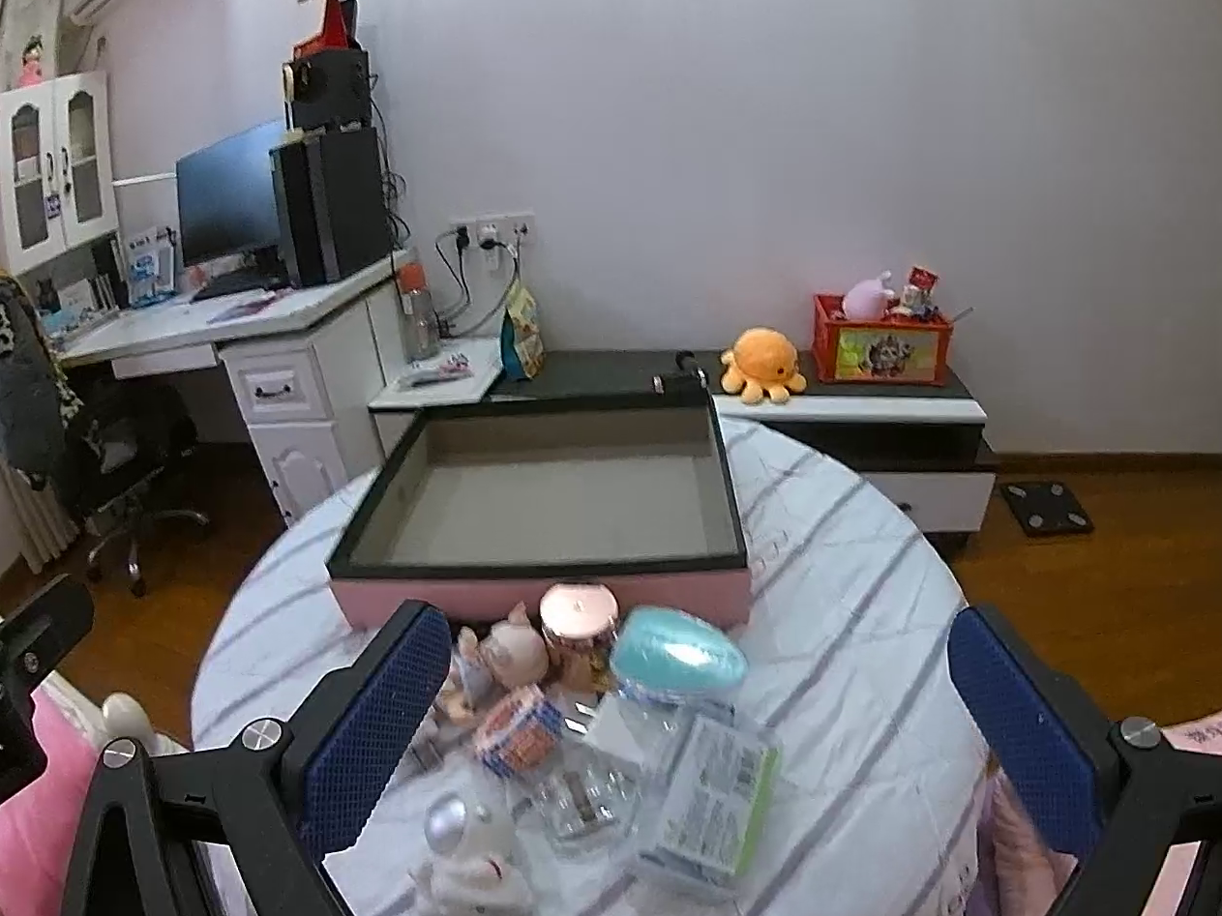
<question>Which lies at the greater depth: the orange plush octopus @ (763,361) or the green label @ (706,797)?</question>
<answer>The orange plush octopus</answer>
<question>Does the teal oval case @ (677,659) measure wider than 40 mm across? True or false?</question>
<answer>True</answer>
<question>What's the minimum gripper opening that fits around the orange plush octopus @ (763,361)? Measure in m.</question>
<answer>~0.170 m</answer>
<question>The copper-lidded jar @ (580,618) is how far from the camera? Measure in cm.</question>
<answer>~31.9 cm</answer>
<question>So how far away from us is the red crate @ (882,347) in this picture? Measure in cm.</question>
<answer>~137.1 cm</answer>
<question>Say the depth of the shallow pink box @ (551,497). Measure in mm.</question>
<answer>~492 mm</answer>
